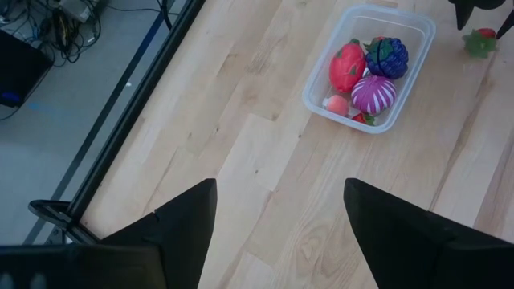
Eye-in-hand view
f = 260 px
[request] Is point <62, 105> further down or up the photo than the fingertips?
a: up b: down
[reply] a: up
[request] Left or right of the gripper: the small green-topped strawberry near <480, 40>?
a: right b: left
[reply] a: right
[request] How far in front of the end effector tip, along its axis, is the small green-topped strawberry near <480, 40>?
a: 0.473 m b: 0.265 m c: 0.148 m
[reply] b: 0.265 m
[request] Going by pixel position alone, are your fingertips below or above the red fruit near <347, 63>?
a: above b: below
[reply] b: below
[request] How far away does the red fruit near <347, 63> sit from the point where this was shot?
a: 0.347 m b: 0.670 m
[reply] a: 0.347 m
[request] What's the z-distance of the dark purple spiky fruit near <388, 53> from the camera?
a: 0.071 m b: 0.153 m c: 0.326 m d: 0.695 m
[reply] c: 0.326 m
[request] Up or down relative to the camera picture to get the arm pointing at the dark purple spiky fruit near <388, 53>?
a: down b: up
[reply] b: up
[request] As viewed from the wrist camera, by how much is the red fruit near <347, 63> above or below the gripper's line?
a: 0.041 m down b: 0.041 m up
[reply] b: 0.041 m up
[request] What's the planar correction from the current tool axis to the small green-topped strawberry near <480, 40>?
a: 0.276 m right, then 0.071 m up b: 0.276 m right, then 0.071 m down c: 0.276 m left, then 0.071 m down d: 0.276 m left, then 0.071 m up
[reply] a: 0.276 m right, then 0.071 m up
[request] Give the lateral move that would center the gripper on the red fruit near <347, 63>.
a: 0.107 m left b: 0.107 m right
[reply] b: 0.107 m right
